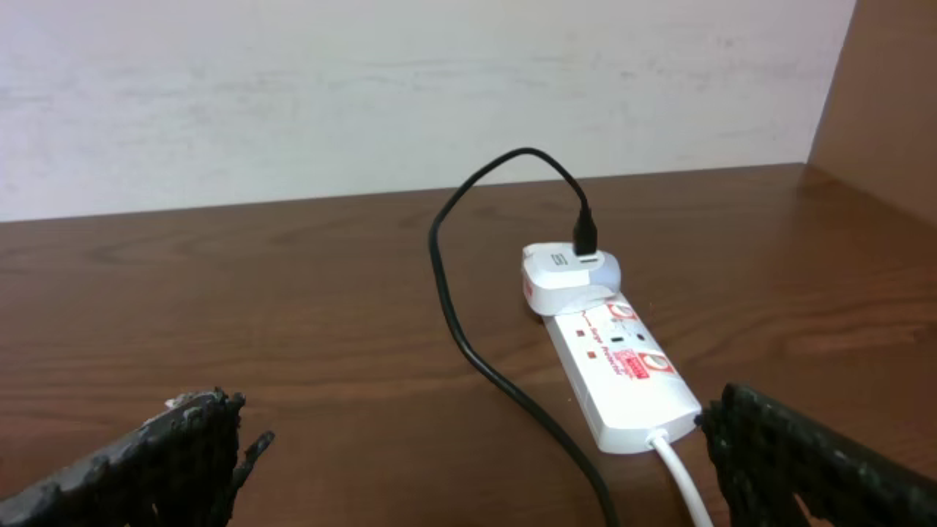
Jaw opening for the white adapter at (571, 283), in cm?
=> 5.1
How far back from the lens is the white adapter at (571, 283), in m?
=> 0.343
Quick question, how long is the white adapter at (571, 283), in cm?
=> 7.2
